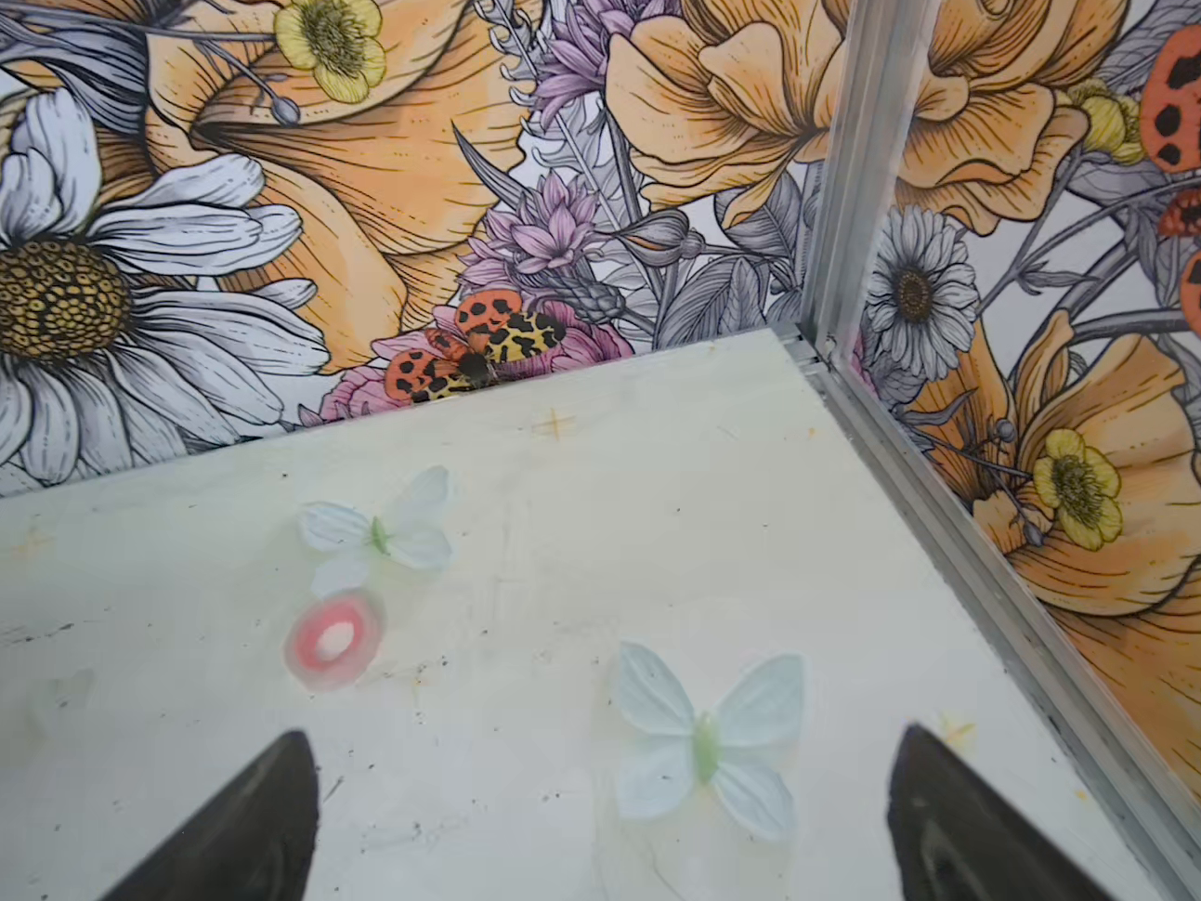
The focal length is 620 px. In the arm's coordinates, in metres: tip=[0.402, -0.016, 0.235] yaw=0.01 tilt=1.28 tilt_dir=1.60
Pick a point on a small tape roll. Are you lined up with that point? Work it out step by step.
Small tape roll: pixel (326, 670)
Where the gripper would land if it went straight down: below the picture
Gap right in the picture: about -0.170 m
Gap up in the picture: about 0.129 m
Picture right, in the arm's axes = (cos(yaw), sin(yaw)) = (cos(0.01), sin(0.01)) = (1.000, 0.010)
Picture up, in the arm's axes = (-sin(yaw), cos(yaw)) = (-0.010, 1.000)
Move = gap right * picture right + gap up * picture up = -0.170 * (1.000, 0.010) + 0.129 * (-0.010, 1.000) = (-0.171, 0.127) m
Target = tip + move = (0.402, -0.016) + (-0.171, 0.127) = (0.231, 0.111) m
Distance to move = sqrt((-0.171)^2 + 0.127^2) = 0.213 m
Lined up (within 0.02 m)? 0.213 >= 0.02, so no
